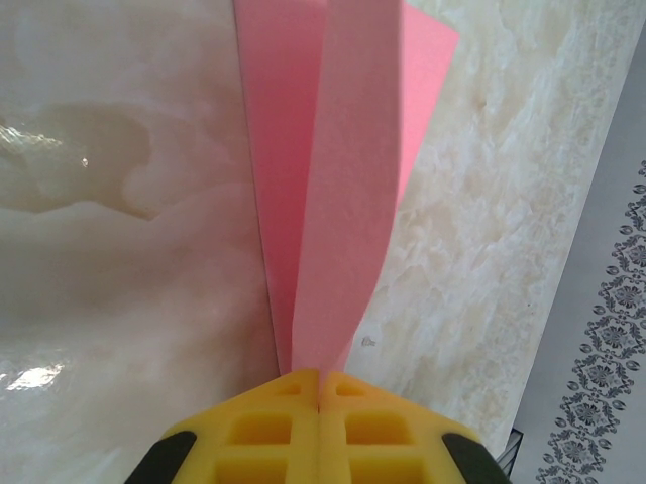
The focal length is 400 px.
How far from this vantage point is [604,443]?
0.56m

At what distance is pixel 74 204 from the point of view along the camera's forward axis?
95 mm

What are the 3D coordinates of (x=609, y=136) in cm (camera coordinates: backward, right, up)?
(-54.2, 40.4, 15.0)

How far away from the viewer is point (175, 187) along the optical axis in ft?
0.37

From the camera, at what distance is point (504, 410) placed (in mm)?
494

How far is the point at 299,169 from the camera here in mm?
139

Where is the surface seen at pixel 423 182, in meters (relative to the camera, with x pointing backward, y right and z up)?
(-0.209, 0.056, 0.033)

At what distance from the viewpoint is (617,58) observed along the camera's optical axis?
0.45m

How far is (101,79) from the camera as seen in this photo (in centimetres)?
9.2

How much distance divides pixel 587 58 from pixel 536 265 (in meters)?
0.20

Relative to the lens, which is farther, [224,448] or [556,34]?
[556,34]

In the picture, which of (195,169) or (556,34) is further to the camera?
(556,34)

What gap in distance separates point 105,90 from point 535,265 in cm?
43.4

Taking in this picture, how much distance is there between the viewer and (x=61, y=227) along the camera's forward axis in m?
0.10

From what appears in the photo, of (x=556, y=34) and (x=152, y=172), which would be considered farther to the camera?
(x=556, y=34)

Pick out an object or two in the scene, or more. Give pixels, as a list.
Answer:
- sheet (334, 182)

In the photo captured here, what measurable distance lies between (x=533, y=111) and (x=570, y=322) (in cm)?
41.3

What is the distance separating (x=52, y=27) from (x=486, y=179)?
0.25 metres
